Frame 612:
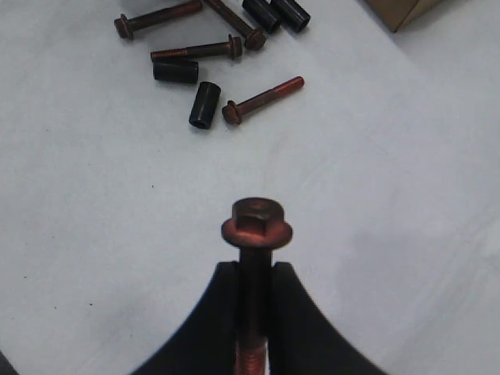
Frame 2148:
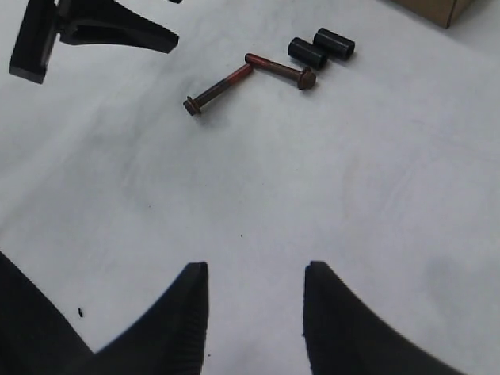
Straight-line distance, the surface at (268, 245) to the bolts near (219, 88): 15.2 cm.
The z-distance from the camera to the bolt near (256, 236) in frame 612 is 10.1 cm.
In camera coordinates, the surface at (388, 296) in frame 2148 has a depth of 27.9 cm.
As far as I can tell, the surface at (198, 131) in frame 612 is 31.0 cm from the camera.
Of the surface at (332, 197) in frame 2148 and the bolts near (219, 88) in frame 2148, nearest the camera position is the surface at (332, 197) in frame 2148.
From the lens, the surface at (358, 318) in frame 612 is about 28.9 cm away.
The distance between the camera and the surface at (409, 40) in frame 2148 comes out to 33.0 cm.
